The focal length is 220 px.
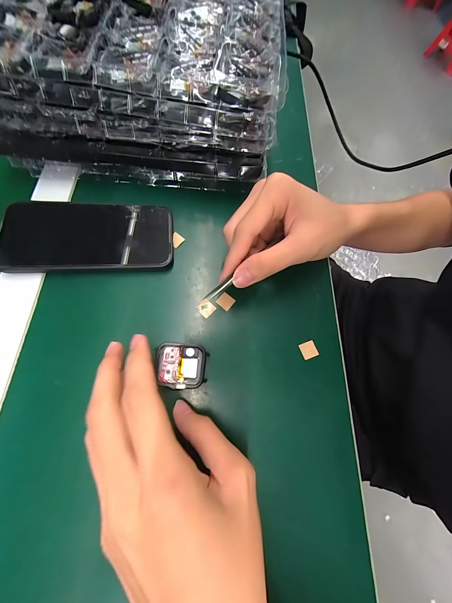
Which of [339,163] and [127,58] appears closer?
[127,58]

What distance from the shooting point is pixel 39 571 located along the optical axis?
0.535 feet

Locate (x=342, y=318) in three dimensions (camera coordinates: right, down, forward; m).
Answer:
(0.221, 0.032, 0.416)

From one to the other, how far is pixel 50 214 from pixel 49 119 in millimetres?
90

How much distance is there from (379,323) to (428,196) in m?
0.194

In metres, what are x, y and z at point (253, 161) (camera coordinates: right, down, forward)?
(0.029, -0.151, 0.235)

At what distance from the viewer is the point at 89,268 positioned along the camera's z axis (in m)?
0.213

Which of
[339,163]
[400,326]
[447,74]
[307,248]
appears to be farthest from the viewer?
[447,74]

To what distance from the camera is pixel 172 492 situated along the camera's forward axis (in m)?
0.102

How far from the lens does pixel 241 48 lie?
20.4 cm

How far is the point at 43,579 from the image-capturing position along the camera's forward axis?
161 millimetres

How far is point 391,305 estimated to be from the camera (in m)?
0.377

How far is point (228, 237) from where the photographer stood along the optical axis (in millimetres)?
201

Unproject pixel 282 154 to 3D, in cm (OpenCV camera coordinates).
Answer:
(7.4, -19.4, 28.9)

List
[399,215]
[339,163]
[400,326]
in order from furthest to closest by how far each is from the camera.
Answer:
[339,163] > [400,326] > [399,215]

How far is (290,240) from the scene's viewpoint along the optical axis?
0.181m

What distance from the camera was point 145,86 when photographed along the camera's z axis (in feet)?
0.642

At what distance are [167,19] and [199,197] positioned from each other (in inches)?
6.08

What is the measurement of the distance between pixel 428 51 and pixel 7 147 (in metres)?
2.518

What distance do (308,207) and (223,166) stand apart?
10.9 centimetres

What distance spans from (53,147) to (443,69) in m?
2.542

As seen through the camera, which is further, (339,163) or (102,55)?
(339,163)
